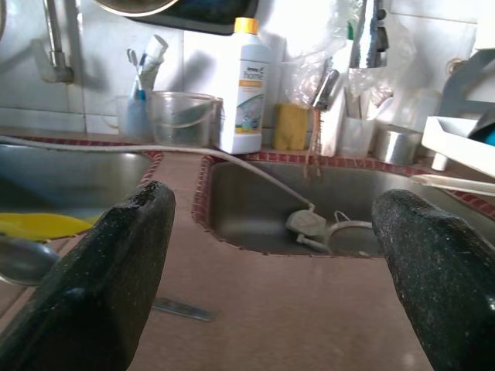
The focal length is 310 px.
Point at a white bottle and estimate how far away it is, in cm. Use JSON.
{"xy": [244, 67], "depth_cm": 51.1}
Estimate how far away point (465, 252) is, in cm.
6.4
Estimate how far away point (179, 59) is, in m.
0.593
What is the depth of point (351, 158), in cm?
62.0
